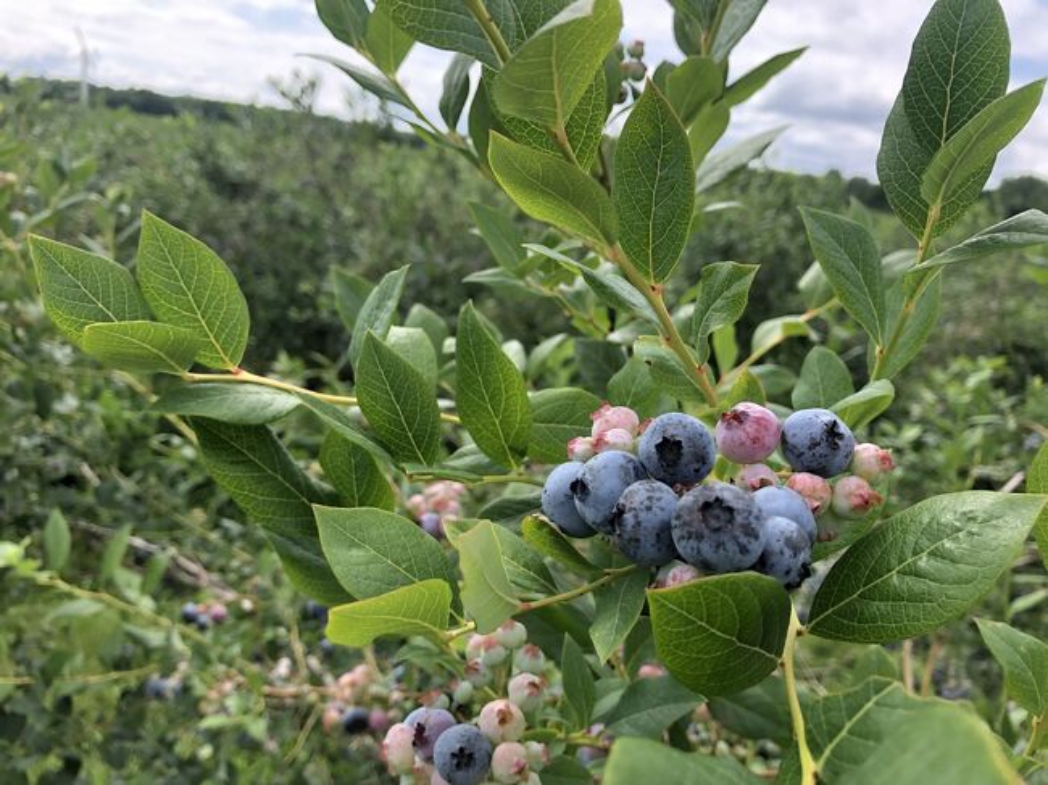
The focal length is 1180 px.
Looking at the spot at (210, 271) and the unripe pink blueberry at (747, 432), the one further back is the spot at (210, 271).
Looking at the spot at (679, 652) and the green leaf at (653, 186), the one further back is the green leaf at (653, 186).
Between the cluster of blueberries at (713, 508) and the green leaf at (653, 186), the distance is 5.9 cm.
